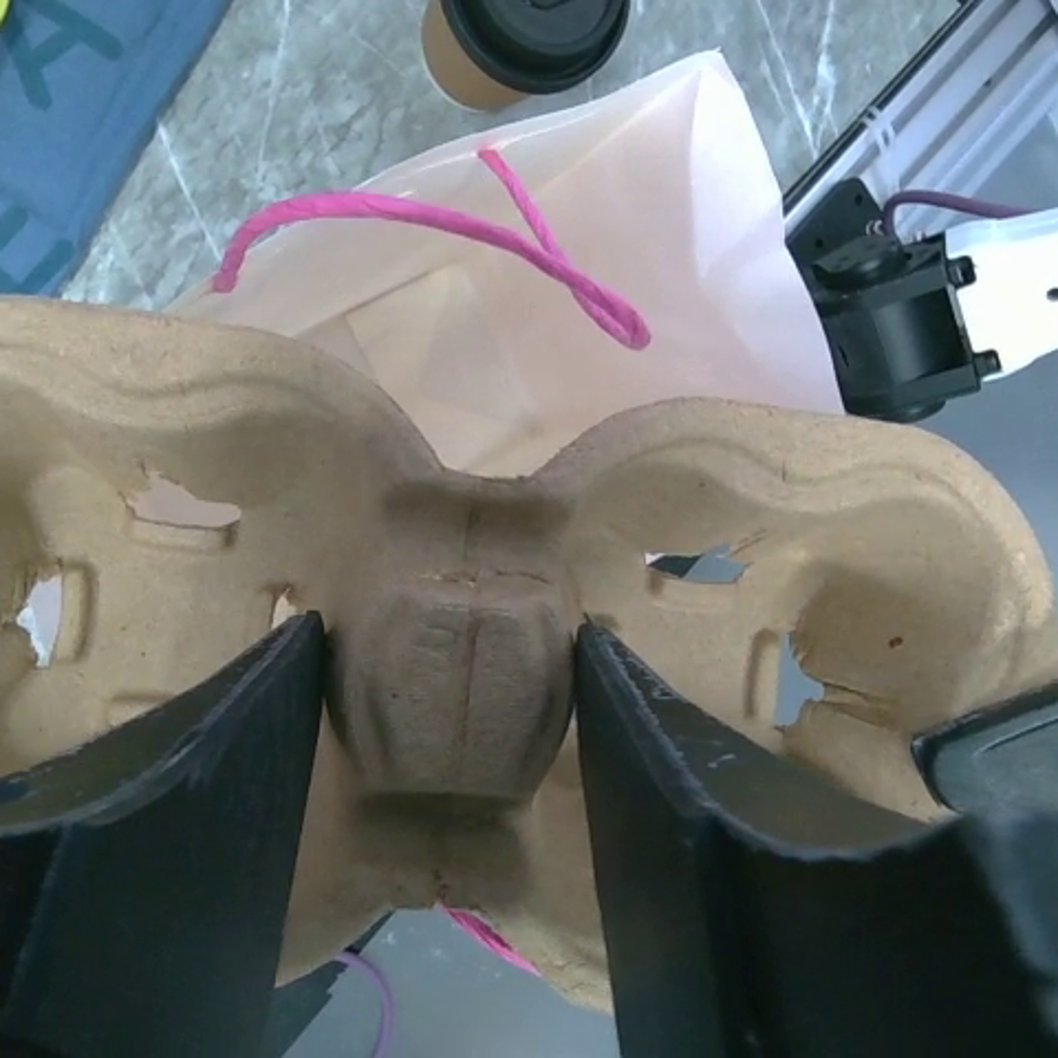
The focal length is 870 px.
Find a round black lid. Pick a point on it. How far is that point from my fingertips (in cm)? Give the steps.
Where the fingertips would meet: pixel (449, 637), depth ~ 14.9 cm
Round black lid: pixel (538, 45), depth ~ 36.6 cm
Forward = object depth - fingertip depth = 36.6 - 14.9 = 21.7 cm
Right of the fingertips ~ 2.9 cm
Down from the fingertips ~ -22.7 cm
Distance = sqrt(forward**2 + right**2 + down**2) = sqrt(21.7**2 + 2.9**2 + (-22.7)**2) = 31.5 cm
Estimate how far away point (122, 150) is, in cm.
41.0
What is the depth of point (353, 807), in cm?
14.3
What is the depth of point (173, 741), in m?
0.090
